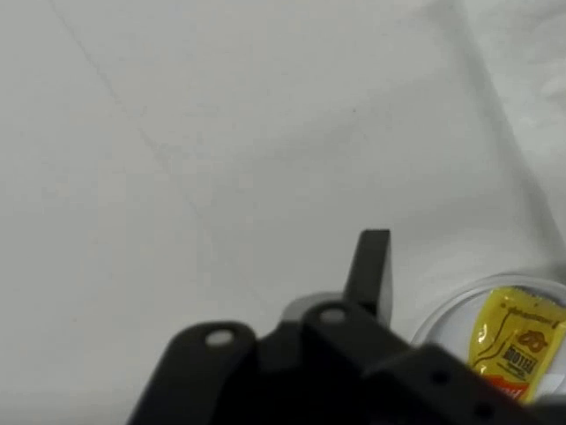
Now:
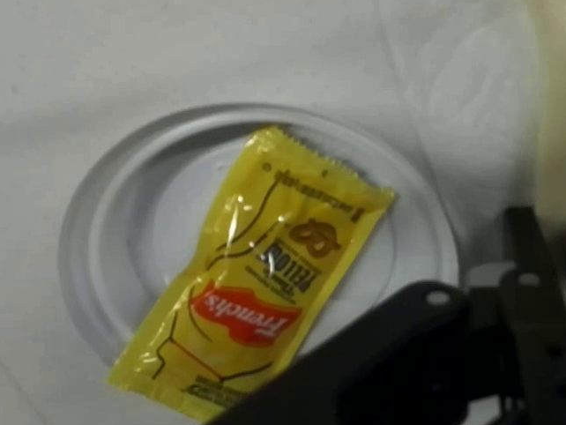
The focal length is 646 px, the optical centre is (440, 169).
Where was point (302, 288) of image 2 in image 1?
[529, 371]
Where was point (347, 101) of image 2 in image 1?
[544, 264]
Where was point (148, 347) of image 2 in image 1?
hidden
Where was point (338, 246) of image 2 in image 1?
[546, 344]
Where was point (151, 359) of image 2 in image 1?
hidden
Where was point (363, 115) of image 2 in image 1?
[554, 269]
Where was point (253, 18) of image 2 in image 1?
[490, 230]
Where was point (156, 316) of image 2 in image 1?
hidden
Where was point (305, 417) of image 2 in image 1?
on the gripper
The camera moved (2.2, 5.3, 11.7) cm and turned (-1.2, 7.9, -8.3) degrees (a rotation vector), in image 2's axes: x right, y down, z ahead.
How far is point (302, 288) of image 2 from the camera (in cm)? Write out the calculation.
Same point in image 1: (529, 371)
Lens distortion: small
Corrected for the turn = (529, 371) rotated by (1.2, -7.9, 8.3) degrees = (411, 359)
Shift in x = 411 − 302 = 109 px
Pixels from centre = 411 − 440 = -29 px
Depth = (focal length × move right − pixels from centre × move ahead) ÷ shift = (646 × 2.2 − (-29) × 11.7) ÷ 109 = (1421.2 − (-339.3)) ÷ 109 = 1760.5 ÷ 109 = 16.2 cm
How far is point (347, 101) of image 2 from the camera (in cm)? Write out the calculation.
Same point in image 1: (544, 264)
Lens distortion: small
Corrected for the turn = (544, 264) rotated by (1.2, -7.9, 8.3) degrees = (441, 257)
Shift in y = 257 − 101 = 156 px
Pixels from centre = 257 − 169 = 88 px
Depth = (focal length × move down − pixels from centre × move ahead) ÷ shift = (646 × 5.3 − 88 × 11.7) ÷ 156 = (3423.8 − 1029.6) ÷ 156 = 2394.2 ÷ 156 = 15.3 cm
